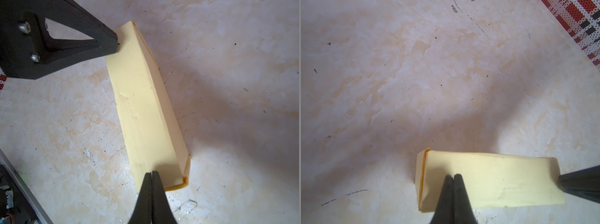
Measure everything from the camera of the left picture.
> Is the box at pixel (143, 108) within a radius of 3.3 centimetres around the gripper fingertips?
No.
